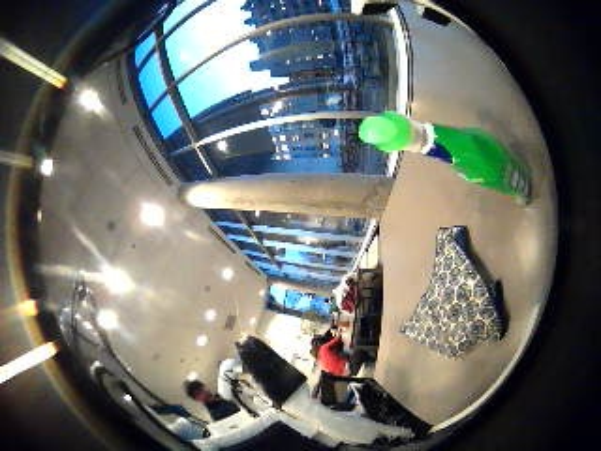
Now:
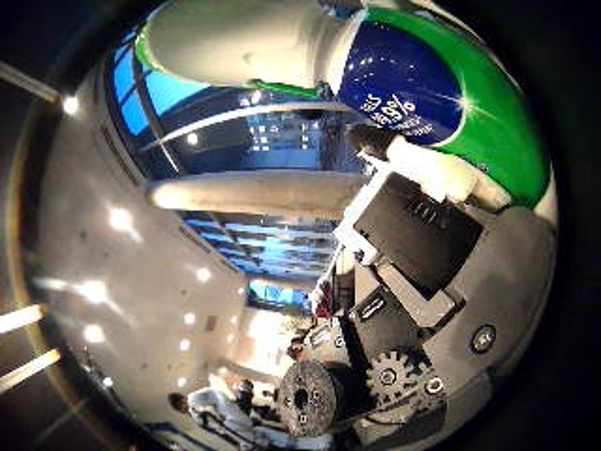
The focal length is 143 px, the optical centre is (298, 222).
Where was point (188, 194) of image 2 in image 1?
[221, 194]
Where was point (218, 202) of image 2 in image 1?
[250, 200]
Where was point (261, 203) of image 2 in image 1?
[292, 202]
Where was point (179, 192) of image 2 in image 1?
[212, 192]
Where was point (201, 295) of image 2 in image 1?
[224, 294]
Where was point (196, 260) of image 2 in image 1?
[221, 259]
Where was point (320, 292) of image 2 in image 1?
[345, 286]
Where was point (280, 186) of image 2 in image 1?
[310, 186]
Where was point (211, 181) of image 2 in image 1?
[242, 181]
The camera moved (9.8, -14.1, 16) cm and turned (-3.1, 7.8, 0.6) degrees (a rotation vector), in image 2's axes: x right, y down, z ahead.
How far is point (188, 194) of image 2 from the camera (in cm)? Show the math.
In image 1: (221, 194)
Lens distortion: too large to triangulate
Depth by eye ≈ 175.3 cm
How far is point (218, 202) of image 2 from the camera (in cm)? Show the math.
In image 1: (250, 200)
Lens distortion: too large to triangulate
Depth by eye ≈ 171.2 cm
